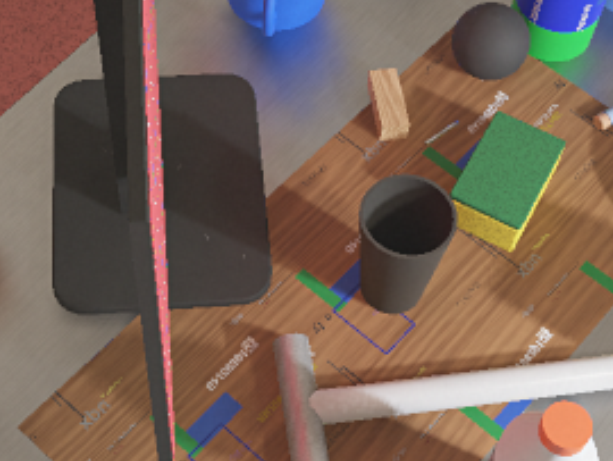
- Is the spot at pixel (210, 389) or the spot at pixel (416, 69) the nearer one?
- the spot at pixel (210, 389)
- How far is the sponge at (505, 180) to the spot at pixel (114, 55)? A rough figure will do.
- 340mm
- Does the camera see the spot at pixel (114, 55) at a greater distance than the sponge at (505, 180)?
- nope
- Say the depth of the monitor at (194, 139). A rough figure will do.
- 1034mm
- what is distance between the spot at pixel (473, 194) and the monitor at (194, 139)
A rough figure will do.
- 233mm
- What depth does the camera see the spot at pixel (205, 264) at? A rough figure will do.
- 976mm
